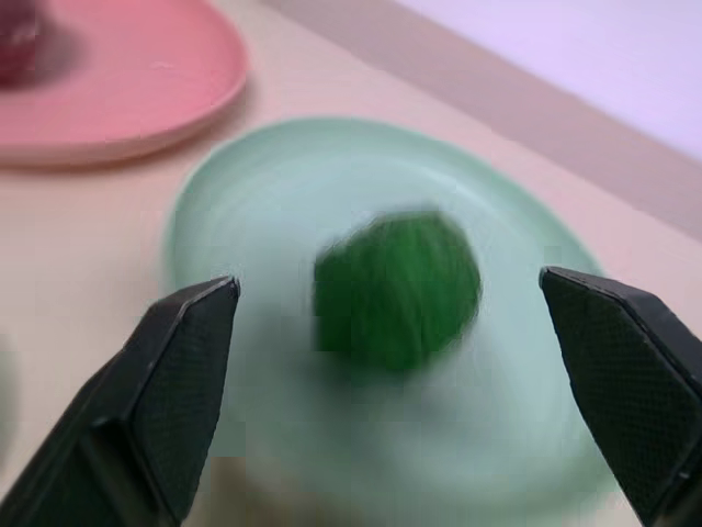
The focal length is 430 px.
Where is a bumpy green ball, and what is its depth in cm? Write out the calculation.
Position in the image: (398, 290)
Opposite edges: (314, 292), (480, 292)
Apparent size = 480 - 314 = 166 px
Physical size ≈ 5.1 cm
Distance from the camera = focal length × physical size / apparent size = 430 × 5.1 / 166 = 13.2 cm
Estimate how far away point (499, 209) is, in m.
0.242
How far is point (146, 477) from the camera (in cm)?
6.0
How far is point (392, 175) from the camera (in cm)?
23.8
